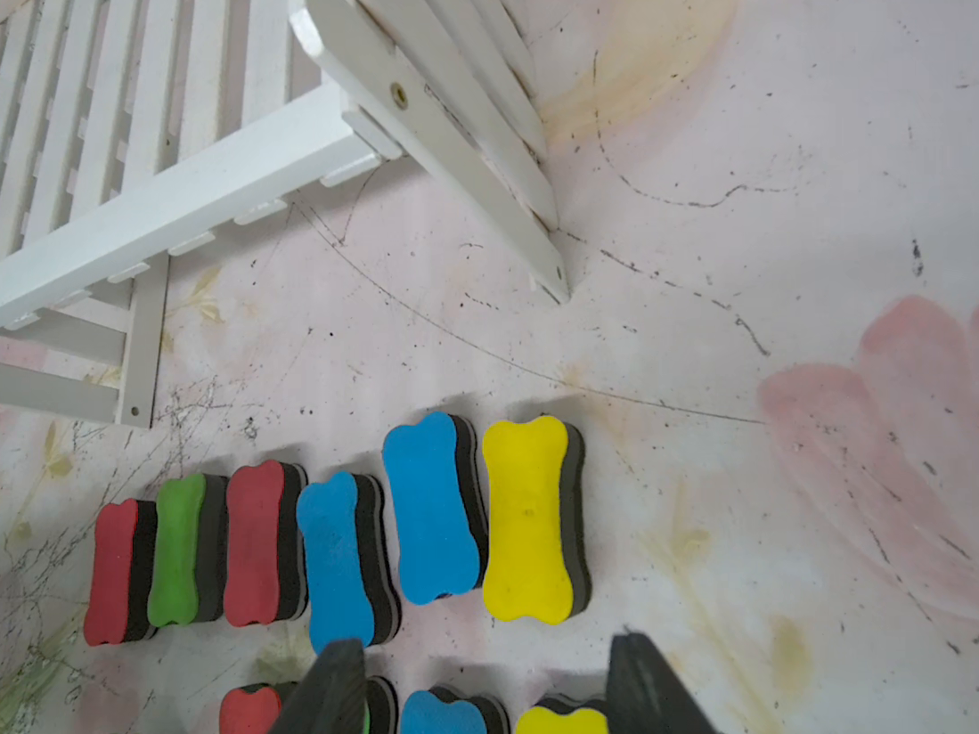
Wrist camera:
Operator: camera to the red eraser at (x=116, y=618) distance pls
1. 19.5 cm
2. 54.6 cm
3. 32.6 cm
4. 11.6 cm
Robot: 3. 32.6 cm
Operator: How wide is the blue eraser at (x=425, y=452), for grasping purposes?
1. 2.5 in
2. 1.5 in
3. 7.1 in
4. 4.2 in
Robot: 2. 1.5 in
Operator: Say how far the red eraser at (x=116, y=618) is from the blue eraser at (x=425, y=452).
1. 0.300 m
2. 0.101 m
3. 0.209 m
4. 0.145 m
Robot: 3. 0.209 m
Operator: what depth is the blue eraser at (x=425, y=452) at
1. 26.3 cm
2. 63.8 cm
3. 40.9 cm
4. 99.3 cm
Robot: 1. 26.3 cm
